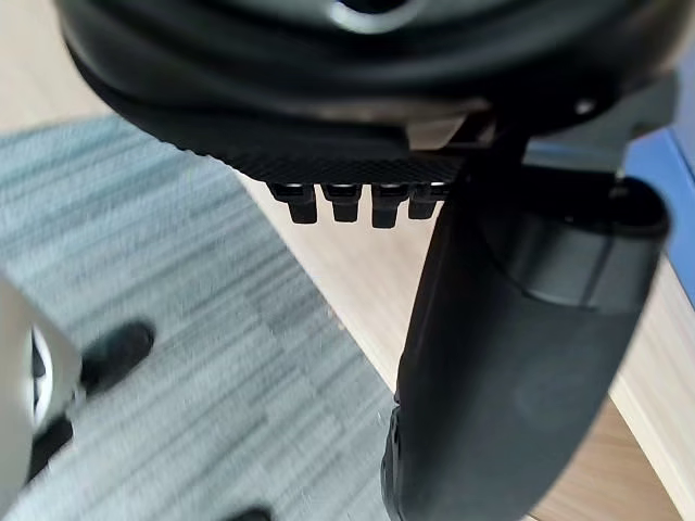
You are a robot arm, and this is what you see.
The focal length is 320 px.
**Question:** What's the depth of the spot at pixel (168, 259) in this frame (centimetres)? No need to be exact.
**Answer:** around 56 centimeters

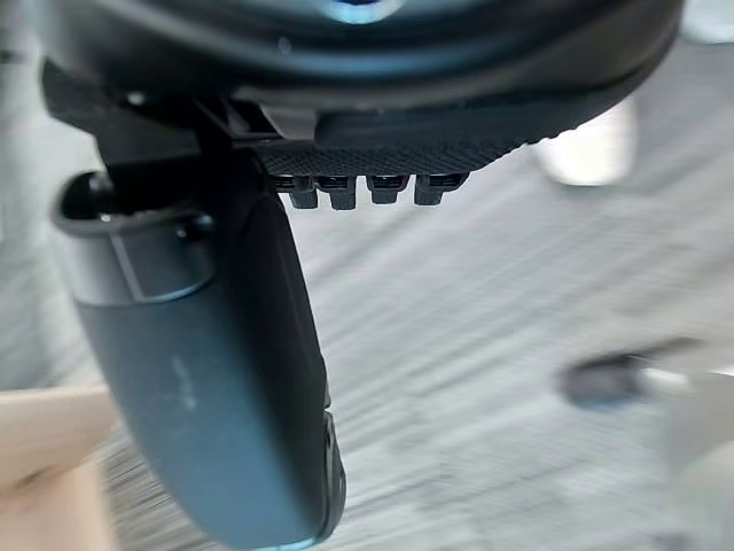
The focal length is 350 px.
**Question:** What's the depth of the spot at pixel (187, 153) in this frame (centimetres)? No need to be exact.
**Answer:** around 5 centimeters

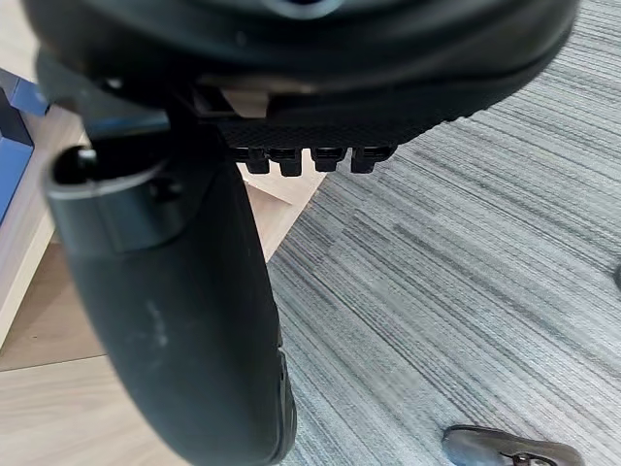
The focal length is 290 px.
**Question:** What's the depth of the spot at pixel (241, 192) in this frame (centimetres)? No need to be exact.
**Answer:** around 7 centimeters

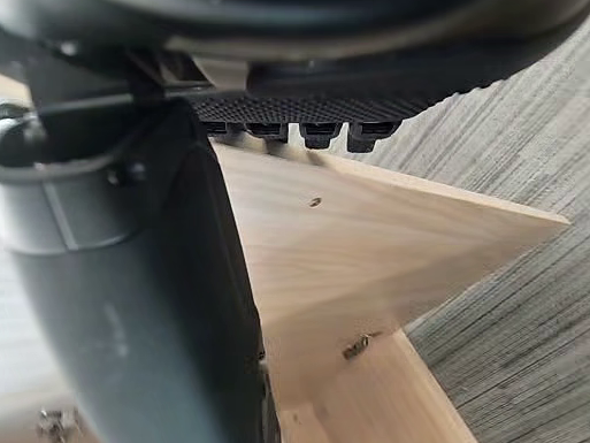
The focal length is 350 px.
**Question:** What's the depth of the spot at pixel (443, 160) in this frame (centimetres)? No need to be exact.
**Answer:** around 87 centimeters

